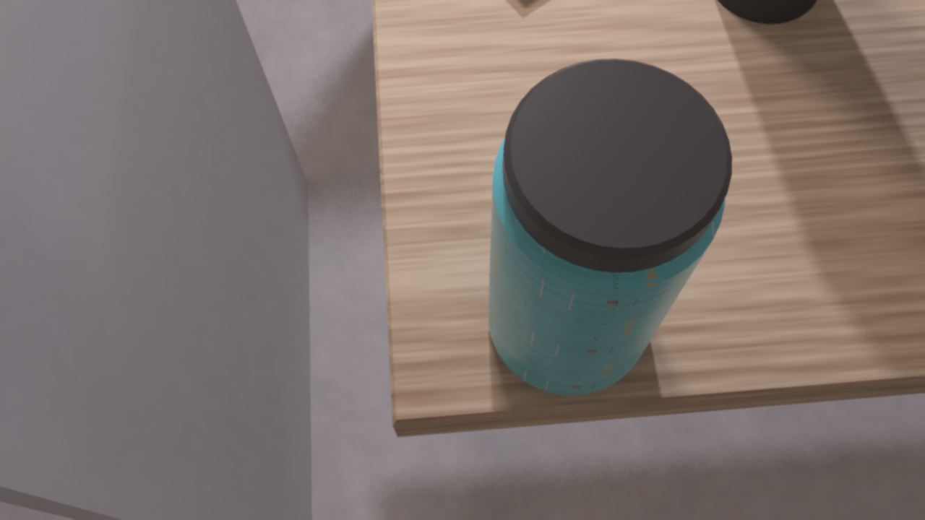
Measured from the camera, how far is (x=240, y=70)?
35.33 inches

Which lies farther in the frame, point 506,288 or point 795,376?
point 795,376

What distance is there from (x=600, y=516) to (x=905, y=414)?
0.43 m

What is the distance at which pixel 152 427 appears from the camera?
55.9cm

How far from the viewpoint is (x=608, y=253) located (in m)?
0.23

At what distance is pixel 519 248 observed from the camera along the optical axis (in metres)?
0.25

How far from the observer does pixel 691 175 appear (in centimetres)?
24.0

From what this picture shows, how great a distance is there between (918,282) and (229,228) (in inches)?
23.36

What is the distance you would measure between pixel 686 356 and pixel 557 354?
3.51 inches

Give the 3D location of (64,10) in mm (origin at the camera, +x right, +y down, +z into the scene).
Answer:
(-222, -139, 477)

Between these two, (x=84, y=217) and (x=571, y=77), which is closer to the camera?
(x=571, y=77)

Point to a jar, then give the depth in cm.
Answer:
(599, 219), 23.5 cm

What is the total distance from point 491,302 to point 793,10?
9.26 inches

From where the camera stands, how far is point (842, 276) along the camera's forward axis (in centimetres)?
39.0

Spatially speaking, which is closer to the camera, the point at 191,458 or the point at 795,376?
the point at 795,376

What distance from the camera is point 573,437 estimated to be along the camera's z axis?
1133mm

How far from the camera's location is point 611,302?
257mm

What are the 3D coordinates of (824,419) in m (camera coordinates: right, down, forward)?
(0.482, 0.213, 1.137)
